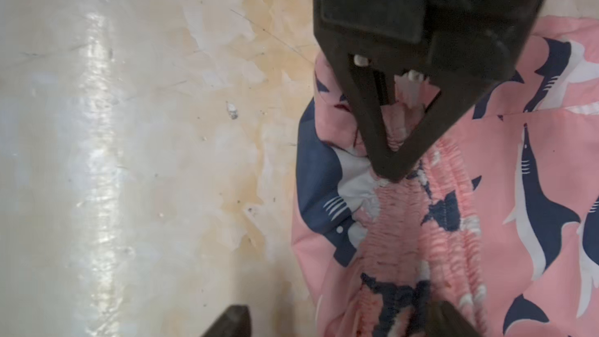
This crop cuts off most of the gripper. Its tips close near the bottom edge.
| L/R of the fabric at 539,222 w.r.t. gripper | right |
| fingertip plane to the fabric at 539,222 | 10 cm |
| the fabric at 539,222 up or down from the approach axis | down |
